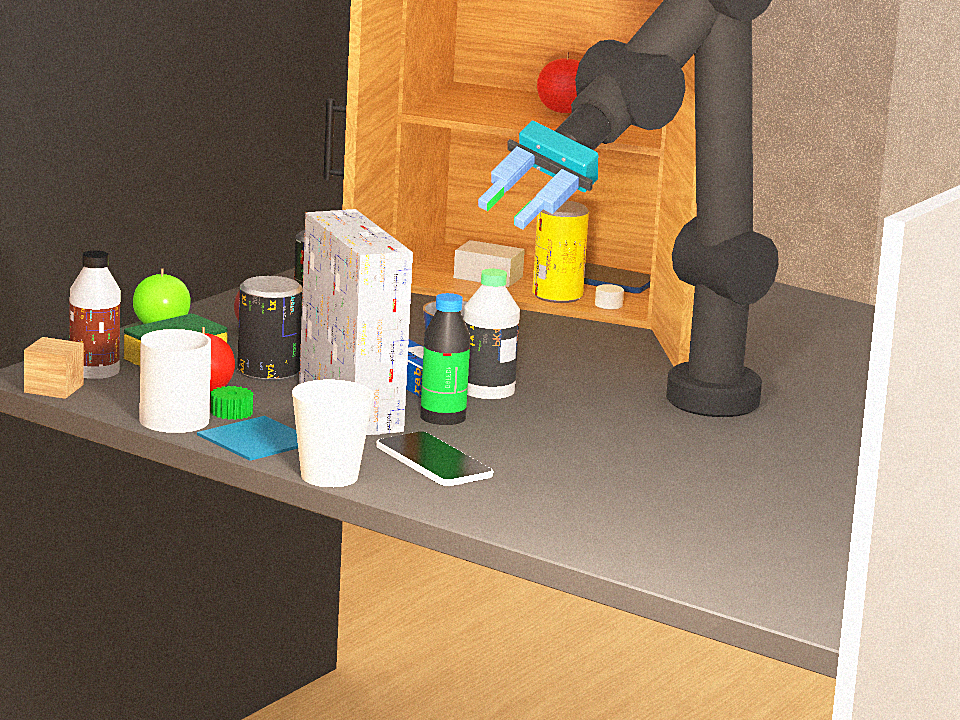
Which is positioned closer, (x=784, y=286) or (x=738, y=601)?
(x=738, y=601)

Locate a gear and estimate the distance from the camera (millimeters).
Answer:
[231,402], 3229 millimeters

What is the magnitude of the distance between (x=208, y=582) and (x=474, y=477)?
1157 mm

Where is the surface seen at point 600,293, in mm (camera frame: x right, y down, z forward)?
(155, -86, 3664)

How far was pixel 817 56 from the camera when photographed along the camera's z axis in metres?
5.720

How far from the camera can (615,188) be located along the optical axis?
3810 millimetres

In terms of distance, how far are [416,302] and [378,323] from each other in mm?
516

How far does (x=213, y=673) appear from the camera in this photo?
13.854 ft

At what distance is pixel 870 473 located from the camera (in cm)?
264.4

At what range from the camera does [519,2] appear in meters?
3.776

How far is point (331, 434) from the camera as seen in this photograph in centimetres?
302.5

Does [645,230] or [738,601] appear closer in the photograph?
[738,601]

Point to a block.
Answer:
[53, 367]

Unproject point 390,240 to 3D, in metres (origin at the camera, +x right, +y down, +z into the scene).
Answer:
(-0.100, -0.134, 3.193)

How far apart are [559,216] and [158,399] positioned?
69.3 centimetres

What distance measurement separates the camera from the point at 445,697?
442.3 centimetres

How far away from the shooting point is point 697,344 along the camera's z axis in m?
3.336

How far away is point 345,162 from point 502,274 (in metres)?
0.297

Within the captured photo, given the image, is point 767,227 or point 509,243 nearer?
point 509,243
